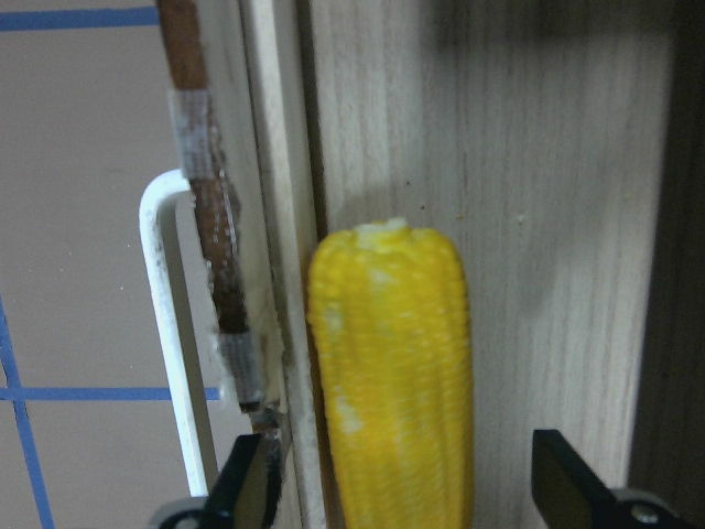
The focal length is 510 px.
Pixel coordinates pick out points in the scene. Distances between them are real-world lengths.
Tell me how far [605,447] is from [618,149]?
0.410 ft

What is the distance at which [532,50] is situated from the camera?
0.17 meters

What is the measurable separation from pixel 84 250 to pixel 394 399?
25.6 cm

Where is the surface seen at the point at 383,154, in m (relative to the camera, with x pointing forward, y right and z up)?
(0.185, 0.010, 0.040)

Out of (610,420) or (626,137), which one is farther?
(610,420)

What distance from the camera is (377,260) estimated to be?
0.15m

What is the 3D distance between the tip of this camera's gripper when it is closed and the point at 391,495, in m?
0.02

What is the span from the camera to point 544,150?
0.596 ft

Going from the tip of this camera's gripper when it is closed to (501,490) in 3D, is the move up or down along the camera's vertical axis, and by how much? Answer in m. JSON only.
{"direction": "down", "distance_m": 0.042}

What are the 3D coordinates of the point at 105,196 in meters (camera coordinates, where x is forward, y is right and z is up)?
(0.318, -0.156, 0.043)

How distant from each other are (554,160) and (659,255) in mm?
55

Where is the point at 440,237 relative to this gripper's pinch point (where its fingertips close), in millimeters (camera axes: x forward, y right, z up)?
(1, 14, 67)

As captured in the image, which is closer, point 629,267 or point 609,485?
point 629,267

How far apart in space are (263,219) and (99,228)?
224 millimetres

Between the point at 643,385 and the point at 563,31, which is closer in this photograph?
the point at 563,31

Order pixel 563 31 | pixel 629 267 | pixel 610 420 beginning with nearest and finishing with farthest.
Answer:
pixel 563 31 < pixel 629 267 < pixel 610 420

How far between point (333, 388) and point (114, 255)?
226 millimetres

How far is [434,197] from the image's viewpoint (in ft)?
0.62

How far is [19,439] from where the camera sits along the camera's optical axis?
371mm

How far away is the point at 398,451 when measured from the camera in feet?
0.55

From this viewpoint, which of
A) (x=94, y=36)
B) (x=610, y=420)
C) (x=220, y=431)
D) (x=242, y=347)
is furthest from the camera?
(x=220, y=431)

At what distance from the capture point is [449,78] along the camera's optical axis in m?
0.18

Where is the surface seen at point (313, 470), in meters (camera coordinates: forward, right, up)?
(0.180, -0.015, -0.072)

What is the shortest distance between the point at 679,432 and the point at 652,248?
8.4 centimetres

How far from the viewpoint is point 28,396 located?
1.181 ft

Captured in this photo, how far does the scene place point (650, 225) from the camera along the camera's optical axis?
187 millimetres

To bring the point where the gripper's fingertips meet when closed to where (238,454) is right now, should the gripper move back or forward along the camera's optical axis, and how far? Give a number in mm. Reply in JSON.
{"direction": "back", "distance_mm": 25}
